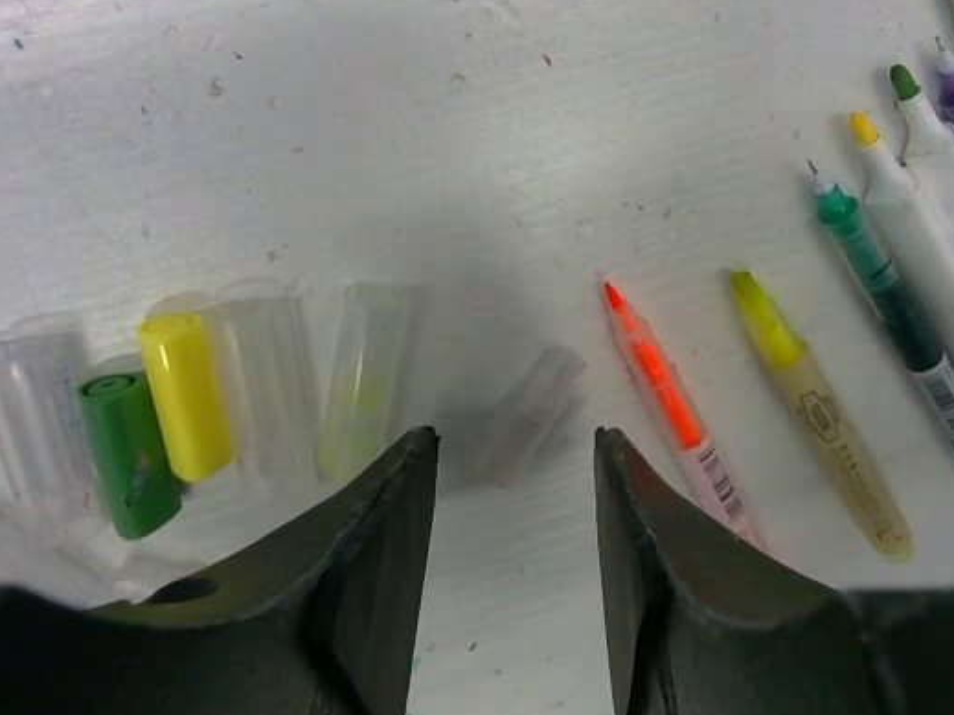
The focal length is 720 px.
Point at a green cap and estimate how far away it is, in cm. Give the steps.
Pixel: (127, 445)
Edges: (102, 374), (156, 529)
Span in pixels = sqrt((156 - 102)^2 + (529 - 374)^2) = 164 px
Physical span: about 3.2 cm
Depth = focal length * physical span / span in pixels = 720 * 3.2 / 164 = 14.0 cm
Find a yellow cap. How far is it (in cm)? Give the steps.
Pixel: (182, 394)
Edges: (168, 315), (207, 476)
Span in pixels = sqrt((207 - 168)^2 + (476 - 315)^2) = 166 px
Physical span: about 3.2 cm
Depth = focal length * physical span / span in pixels = 720 * 3.2 / 166 = 13.9 cm
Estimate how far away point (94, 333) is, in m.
0.132
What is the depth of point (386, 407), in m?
0.152
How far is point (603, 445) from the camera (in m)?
0.132
